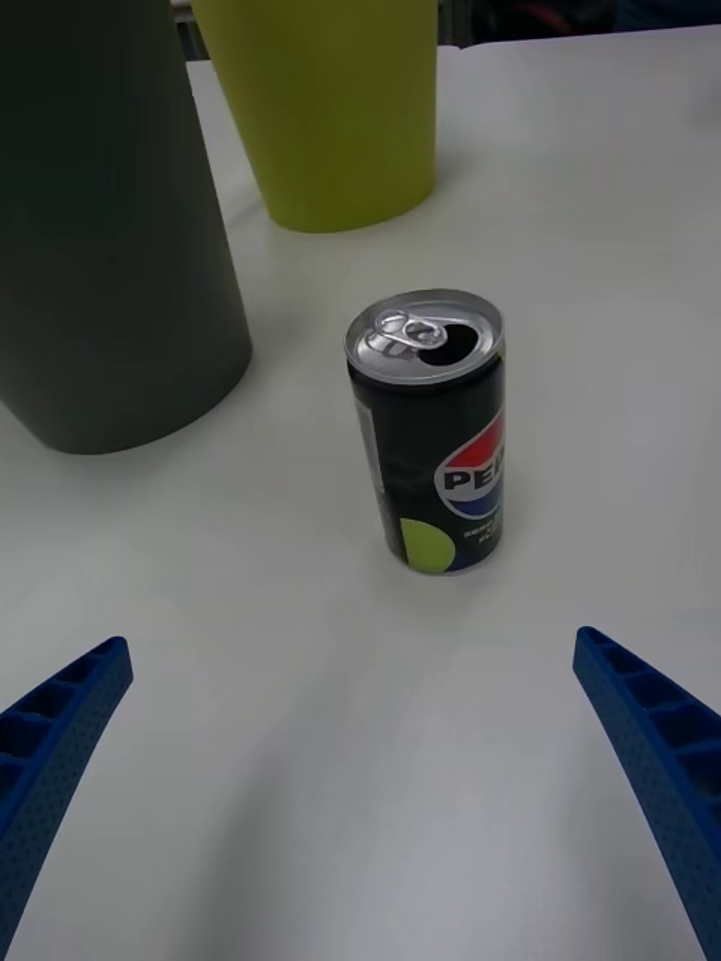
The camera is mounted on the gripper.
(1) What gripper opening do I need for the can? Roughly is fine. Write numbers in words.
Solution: Two inches.
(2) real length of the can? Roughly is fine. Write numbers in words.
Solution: Four inches.
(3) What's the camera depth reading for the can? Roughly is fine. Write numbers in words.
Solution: Seven inches.
